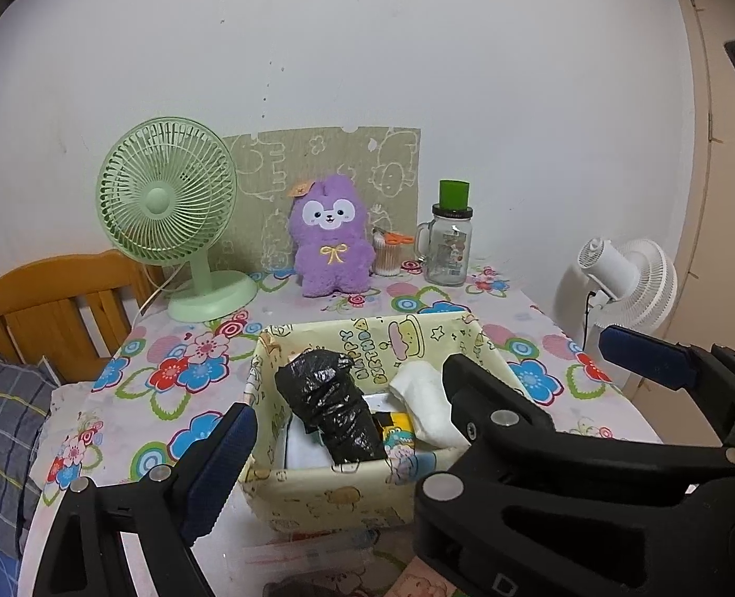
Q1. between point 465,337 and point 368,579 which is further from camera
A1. Point 465,337.

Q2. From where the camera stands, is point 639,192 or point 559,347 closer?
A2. Point 559,347.

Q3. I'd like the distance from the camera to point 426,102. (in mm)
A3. 550 mm.

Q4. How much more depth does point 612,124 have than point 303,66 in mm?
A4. 114 mm.

